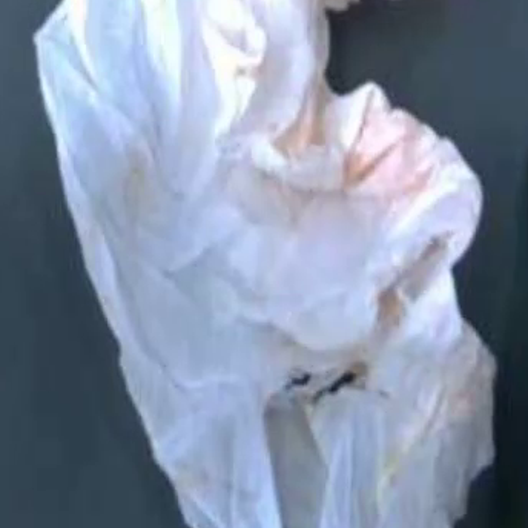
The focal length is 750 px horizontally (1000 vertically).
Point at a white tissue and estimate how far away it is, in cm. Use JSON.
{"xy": [275, 224], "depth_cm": 10.6}
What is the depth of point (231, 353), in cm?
10.3
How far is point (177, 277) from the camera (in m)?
0.107
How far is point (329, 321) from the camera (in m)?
0.101
